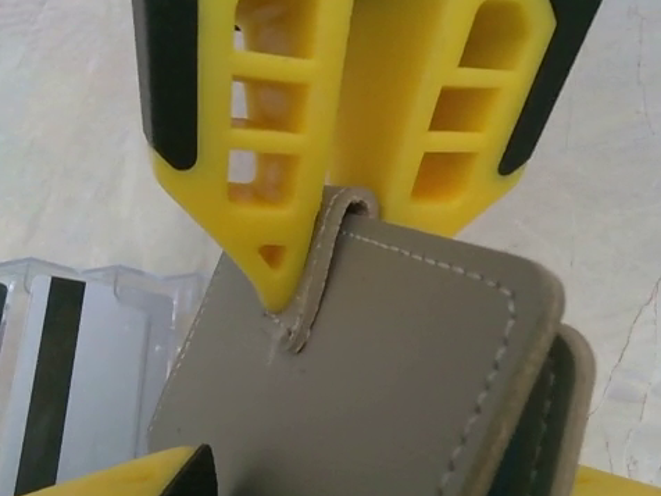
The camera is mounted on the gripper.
Query: distance from the surface at [49, 93] to the surface at [617, 113]? Give it in centimeters.
Result: About 37.3 cm
Query: distance from the surface at [14, 492] to the surface at [81, 132]? Give it in centimeters.
Result: About 24.5 cm
Query: distance from the surface at [275, 131] to the surface at [325, 460]? Give it in centimeters.
Result: About 4.8 cm
Query: More than 50 cm between the camera and the surface at [49, 93]? Answer yes or no.
Result: No
Query: Estimate depth: the surface at [81, 132]. Give it in centimeters.
Result: About 36.4 cm
